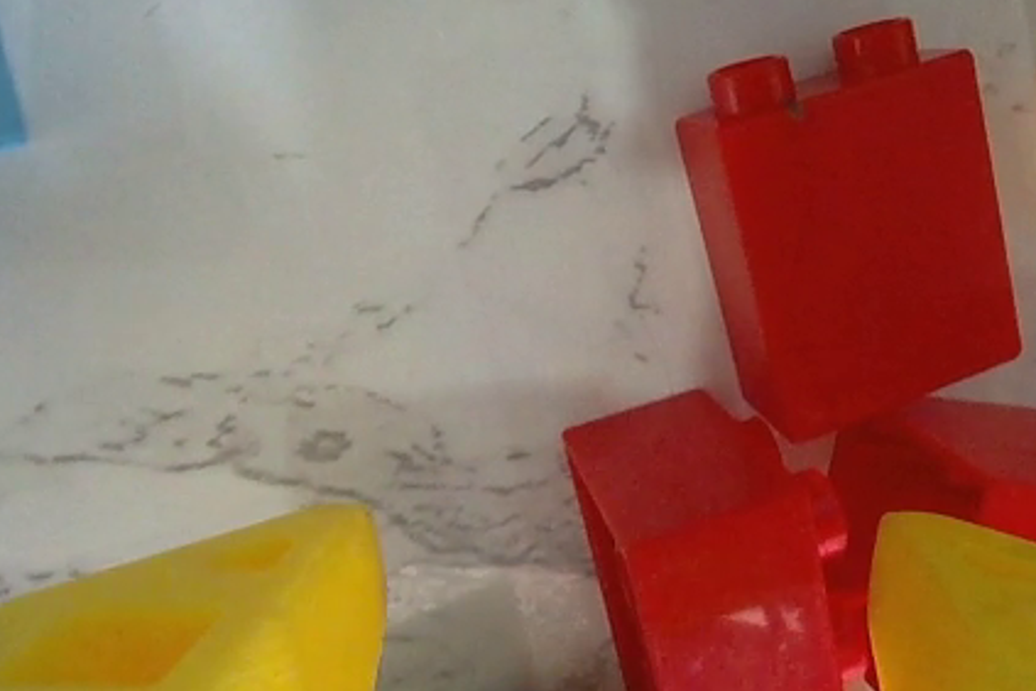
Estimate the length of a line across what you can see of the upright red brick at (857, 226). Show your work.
Actual size ≈ 3.4 cm
Opposite edges: (711, 264), (996, 192)
Size in the image = √((996 − 711)² + (264 − 192)²) = 294 px
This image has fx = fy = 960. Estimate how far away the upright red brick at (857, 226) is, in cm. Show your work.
Distance from the camera = focal length × actual size / size in the image = 960 × 3.4 / 294 = 11.1 cm
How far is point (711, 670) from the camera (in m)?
0.095
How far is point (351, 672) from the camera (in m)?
0.087
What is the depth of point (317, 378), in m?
0.111
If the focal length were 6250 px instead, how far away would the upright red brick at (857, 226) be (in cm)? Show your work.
Distance from the camera = focal length × actual size / size in the image = 6250 × 3.4 / 294 = 72.3 cm
